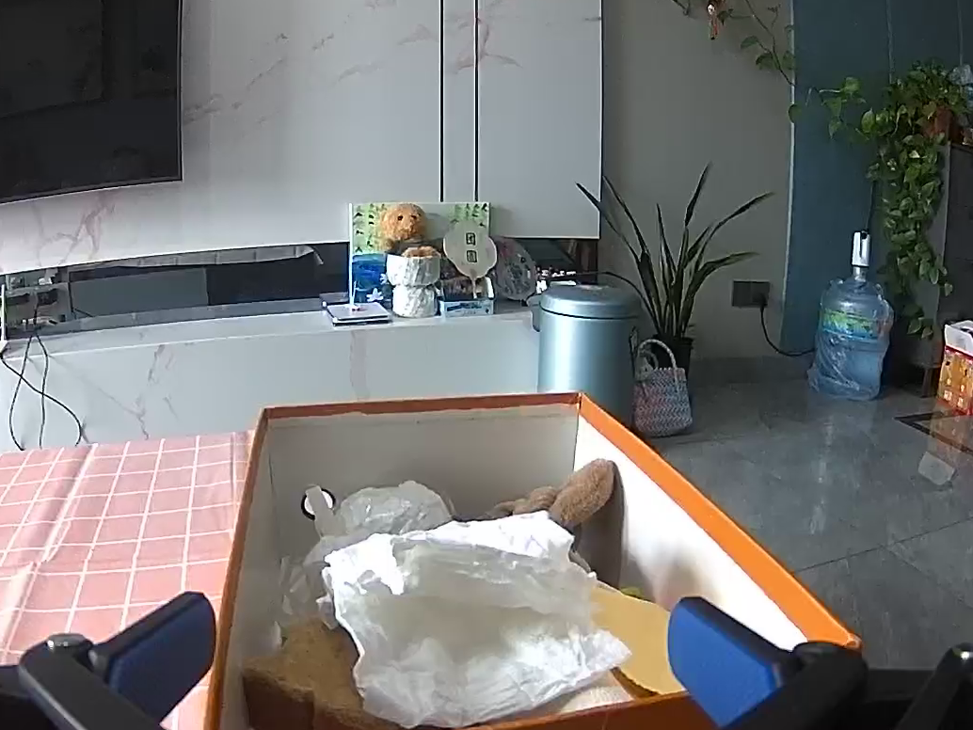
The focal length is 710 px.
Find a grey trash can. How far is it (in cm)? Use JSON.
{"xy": [583, 324], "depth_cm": 156.0}
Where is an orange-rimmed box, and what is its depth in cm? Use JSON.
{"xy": [479, 451], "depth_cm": 45.2}
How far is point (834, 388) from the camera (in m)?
2.156
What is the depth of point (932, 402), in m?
2.100
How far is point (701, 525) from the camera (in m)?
0.308
